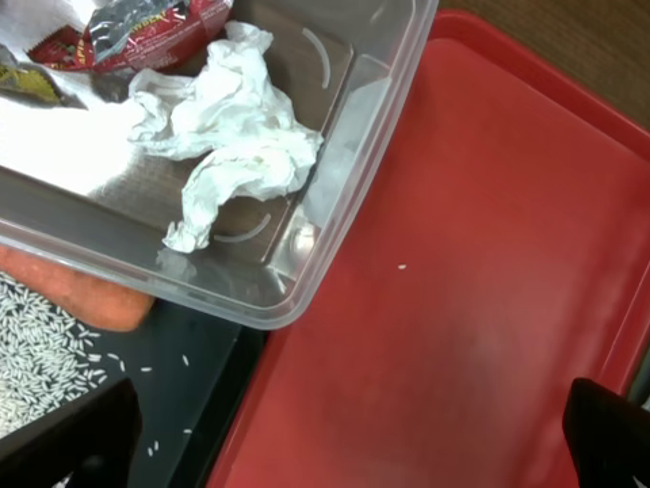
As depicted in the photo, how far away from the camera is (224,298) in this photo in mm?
193

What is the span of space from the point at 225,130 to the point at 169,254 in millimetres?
73

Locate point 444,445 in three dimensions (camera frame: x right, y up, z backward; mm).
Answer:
(94, -158, -338)

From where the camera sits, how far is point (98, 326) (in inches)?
9.77

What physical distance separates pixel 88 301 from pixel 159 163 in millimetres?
88

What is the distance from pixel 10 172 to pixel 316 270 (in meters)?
0.188

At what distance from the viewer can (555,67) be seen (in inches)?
12.61

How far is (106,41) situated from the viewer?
0.215 meters

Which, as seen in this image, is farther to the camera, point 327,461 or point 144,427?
point 327,461

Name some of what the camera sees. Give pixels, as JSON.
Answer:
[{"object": "clear tub", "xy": [327, 258]}]

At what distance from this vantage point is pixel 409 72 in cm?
19.9

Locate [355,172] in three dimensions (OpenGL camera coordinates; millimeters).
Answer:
(14, 32, -198)

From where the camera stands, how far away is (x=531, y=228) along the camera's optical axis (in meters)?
0.330

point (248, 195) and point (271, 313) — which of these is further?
point (248, 195)

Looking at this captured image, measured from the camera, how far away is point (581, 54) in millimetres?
324

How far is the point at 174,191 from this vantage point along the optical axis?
0.274 m

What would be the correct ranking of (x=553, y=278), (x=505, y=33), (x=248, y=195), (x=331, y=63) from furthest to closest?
(x=553, y=278) > (x=505, y=33) > (x=331, y=63) > (x=248, y=195)

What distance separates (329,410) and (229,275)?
13.6 cm
